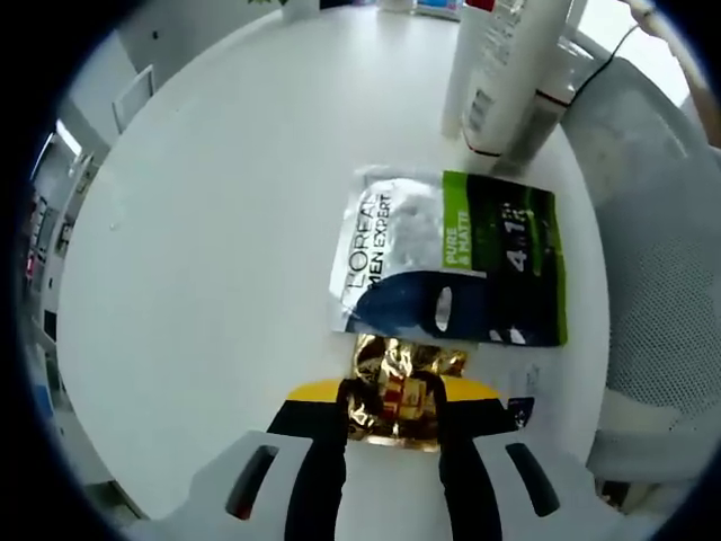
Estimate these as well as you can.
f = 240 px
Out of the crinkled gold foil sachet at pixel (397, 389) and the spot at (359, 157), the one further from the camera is the spot at (359, 157).
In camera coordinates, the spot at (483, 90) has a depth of 88 mm.
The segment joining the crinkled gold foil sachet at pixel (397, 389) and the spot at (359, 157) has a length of 159 mm.
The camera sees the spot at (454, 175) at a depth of 154 mm.
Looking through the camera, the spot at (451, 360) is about 121 mm away.
